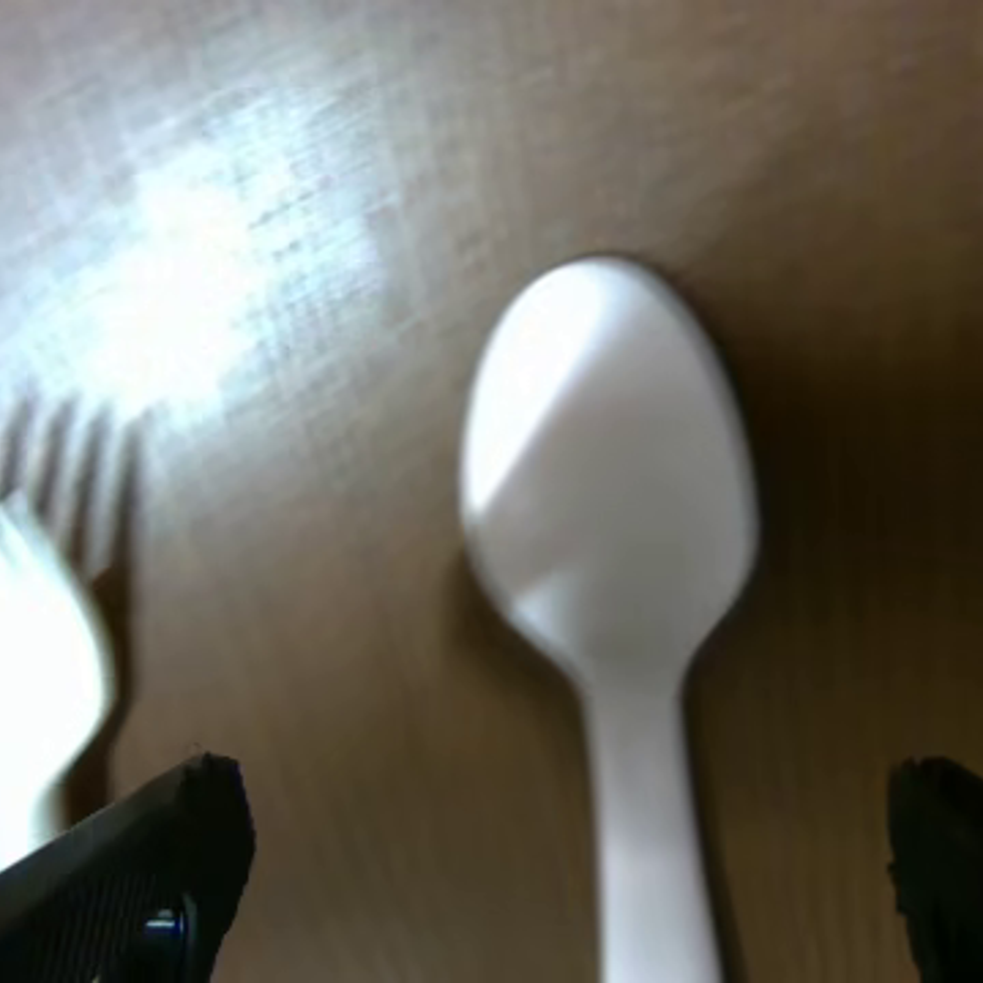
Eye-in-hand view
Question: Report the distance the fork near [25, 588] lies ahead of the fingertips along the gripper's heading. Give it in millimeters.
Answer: about 42 mm

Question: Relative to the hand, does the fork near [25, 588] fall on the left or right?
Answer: left

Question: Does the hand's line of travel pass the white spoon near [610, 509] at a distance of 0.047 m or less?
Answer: yes

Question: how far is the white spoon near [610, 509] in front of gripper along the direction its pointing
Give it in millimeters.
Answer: about 31 mm

